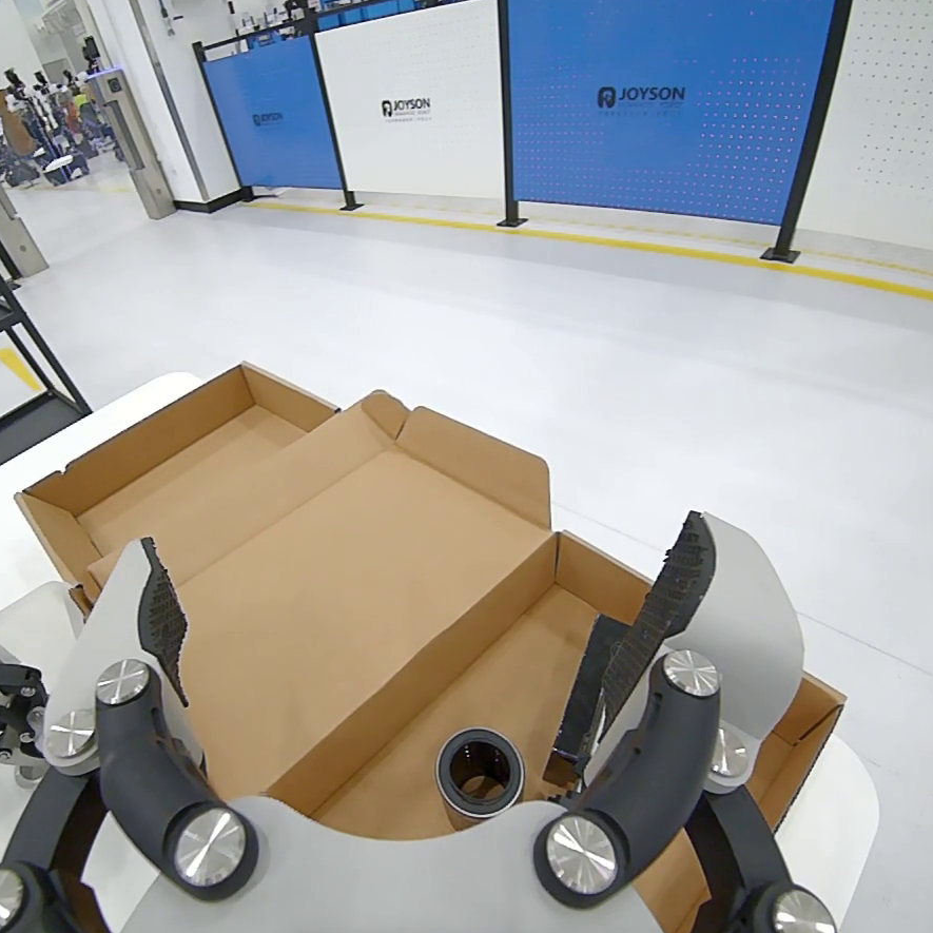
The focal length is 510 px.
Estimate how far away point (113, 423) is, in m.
0.746
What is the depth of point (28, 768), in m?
0.386
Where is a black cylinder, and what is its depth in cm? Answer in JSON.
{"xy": [478, 771], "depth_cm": 32.3}
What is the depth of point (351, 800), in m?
0.358
